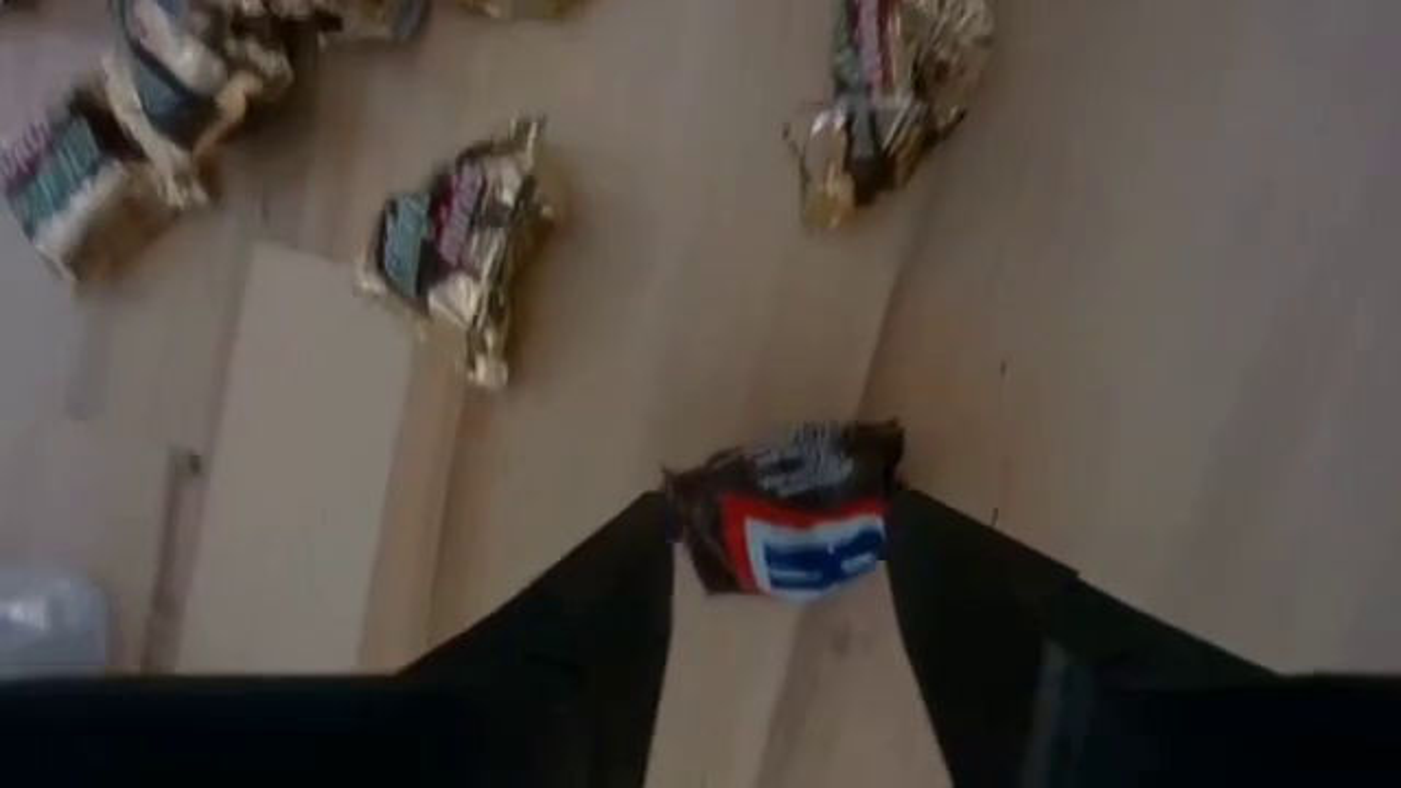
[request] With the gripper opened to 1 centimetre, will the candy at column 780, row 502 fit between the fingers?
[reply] nope
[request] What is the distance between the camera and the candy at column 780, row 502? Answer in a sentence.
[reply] The camera sees the candy at column 780, row 502 at a depth of 115 millimetres.
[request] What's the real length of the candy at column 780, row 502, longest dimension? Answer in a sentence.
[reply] The longest measurement of the candy at column 780, row 502 is around 37 millimetres.
